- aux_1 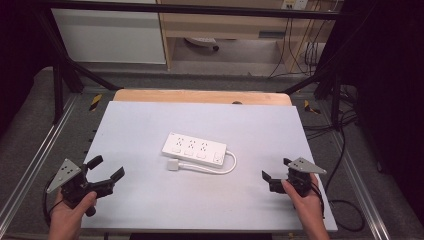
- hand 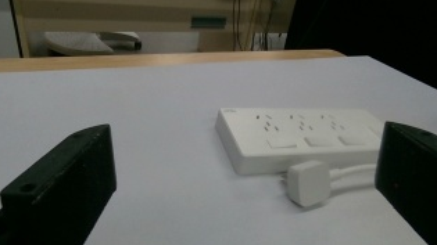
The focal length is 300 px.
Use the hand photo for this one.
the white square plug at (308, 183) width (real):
42 mm.
